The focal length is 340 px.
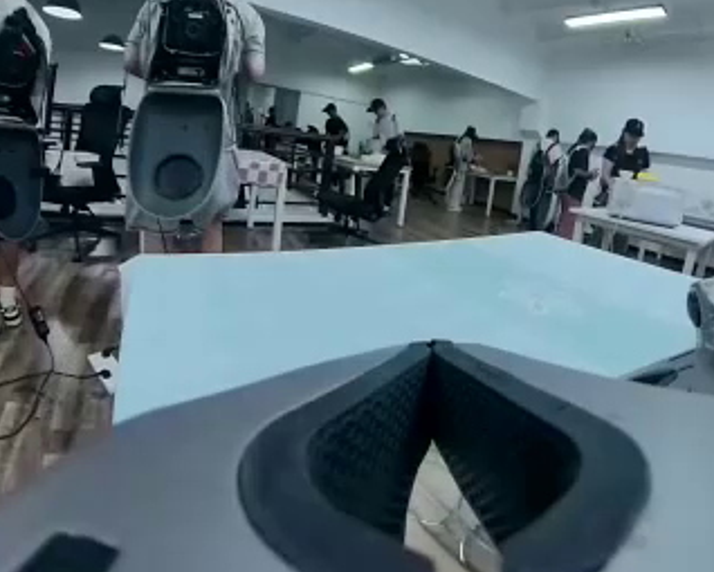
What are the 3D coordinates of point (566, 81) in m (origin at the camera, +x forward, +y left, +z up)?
(3.692, -3.056, 2.869)

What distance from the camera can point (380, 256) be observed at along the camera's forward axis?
28.48 inches

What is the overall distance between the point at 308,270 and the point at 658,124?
4.79 metres

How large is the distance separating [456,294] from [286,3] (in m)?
3.24

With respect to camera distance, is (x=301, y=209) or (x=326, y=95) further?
(x=326, y=95)

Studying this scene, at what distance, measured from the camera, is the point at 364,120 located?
4.96 m

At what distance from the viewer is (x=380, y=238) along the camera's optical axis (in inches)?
130.78

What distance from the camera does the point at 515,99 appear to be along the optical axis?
16.443 ft

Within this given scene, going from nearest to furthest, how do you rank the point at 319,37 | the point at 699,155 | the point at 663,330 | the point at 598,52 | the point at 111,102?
the point at 663,330
the point at 111,102
the point at 699,155
the point at 598,52
the point at 319,37

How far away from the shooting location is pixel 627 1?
2.06 meters

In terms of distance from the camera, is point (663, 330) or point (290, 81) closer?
point (663, 330)

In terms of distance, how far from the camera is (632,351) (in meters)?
0.41

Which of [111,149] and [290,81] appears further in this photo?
[290,81]

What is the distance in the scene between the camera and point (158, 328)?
1.308ft

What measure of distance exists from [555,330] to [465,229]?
3811 millimetres

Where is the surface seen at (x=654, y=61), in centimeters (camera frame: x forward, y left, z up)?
(260.1, -377.3, 263.8)

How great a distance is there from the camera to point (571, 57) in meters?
3.51

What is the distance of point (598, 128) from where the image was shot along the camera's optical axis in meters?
3.53

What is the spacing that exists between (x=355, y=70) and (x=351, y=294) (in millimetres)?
5154

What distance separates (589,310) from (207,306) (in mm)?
607

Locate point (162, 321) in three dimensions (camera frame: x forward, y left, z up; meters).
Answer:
(0.411, 0.235, -0.052)

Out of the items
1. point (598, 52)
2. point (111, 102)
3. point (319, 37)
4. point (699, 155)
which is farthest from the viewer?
point (319, 37)

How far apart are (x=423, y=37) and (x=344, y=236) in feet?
8.06
